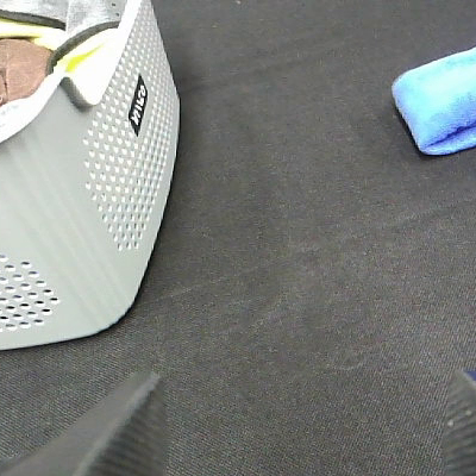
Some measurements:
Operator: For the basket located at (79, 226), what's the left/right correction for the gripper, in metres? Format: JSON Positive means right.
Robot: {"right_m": -0.144}
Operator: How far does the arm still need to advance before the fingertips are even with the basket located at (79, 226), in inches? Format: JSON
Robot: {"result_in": 10.6}
